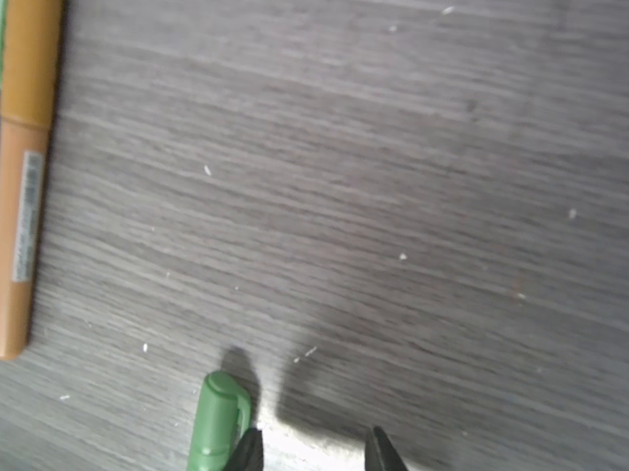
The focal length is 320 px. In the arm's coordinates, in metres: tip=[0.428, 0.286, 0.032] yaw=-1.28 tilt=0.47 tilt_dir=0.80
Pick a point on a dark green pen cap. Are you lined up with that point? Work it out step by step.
Dark green pen cap: pixel (213, 442)
Where the gripper would land: (319, 424)
Gap right in the image ≈ -0.032 m
Gap up in the image ≈ -0.004 m
Image right, in the arm's axes = (cos(yaw), sin(yaw)) = (cos(-1.28), sin(-1.28)) = (0.287, -0.958)
Image up, in the arm's axes = (-sin(yaw), cos(yaw)) = (0.958, 0.287)
Move = gap right * image right + gap up * image up = -0.032 * (0.287, -0.958) + (-0.004) * (0.958, 0.287) = (-0.013, 0.030) m
Goal = tip + move = (0.428, 0.286) + (-0.013, 0.030) = (0.415, 0.316) m
Length of the move = sqrt((-0.013)^2 + 0.030^2) = 0.033 m
Lined up (within 0.02 m)? 0.033 >= 0.02, so no
